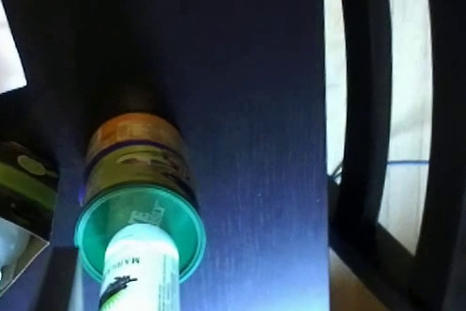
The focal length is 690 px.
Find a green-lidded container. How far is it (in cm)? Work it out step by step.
Pixel: (137, 170)
Opposite edges: (85, 196), (195, 196)
Size in pixels = 195 - 85 = 110 px
Actual size: about 7.3 cm
Depth = focal length * actual size / size in pixels = 690 * 7.3 / 110 = 45.8 cm
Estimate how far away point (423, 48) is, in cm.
130.3
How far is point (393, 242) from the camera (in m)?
0.621
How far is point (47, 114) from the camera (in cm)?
54.7
